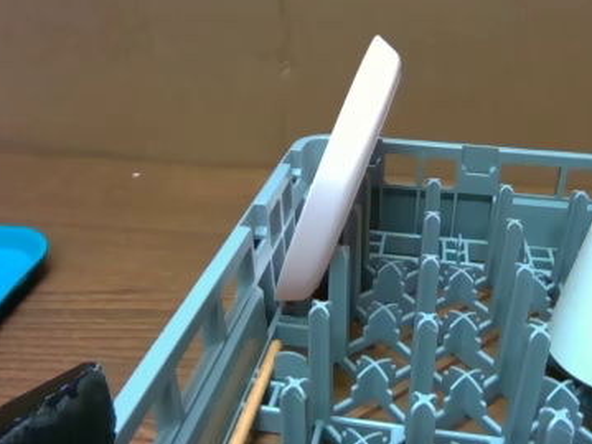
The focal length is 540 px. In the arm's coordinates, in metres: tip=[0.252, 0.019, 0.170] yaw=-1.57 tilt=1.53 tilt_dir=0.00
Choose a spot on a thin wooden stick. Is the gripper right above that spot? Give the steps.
Thin wooden stick: pixel (246, 415)
Where the gripper would land: below the image
Error right in the image ≈ -0.059 m
Error up in the image ≈ 0.133 m
Image right, in the arm's axes = (cos(yaw), sin(yaw)) = (cos(-1.57), sin(-1.57)) = (0.001, -1.000)
Image up, in the arm's axes = (-sin(yaw), cos(yaw)) = (1.000, 0.001)
Move = error right * image right + error up * image up = -0.059 * (0.001, -1.000) + 0.133 * (1.000, 0.001) = (0.133, 0.059) m
Target = tip + move = (0.252, 0.019) + (0.133, 0.059) = (0.385, 0.078) m
Length of the move = sqrt(0.133^2 + 0.059^2) = 0.145 m
Lined up (within 0.02 m)? 0.145 >= 0.02, so no
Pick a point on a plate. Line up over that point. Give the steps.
Plate: pixel (335, 165)
Where the gripper would land: below the image
Error right in the image ≈ -0.015 m
Error up in the image ≈ 0.179 m
Image right, in the arm's axes = (cos(yaw), sin(yaw)) = (cos(-1.57), sin(-1.57)) = (0.001, -1.000)
Image up, in the arm's axes = (-sin(yaw), cos(yaw)) = (1.000, 0.001)
Move = error right * image right + error up * image up = -0.015 * (0.001, -1.000) + 0.179 * (1.000, 0.001) = (0.179, 0.015) m
Target = tip + move = (0.252, 0.019) + (0.179, 0.015) = (0.431, 0.034) m
Length of the move = sqrt(0.179^2 + 0.015^2) = 0.180 m
Lined up before the move (within 0.02 m)? 0.180 >= 0.02, so no
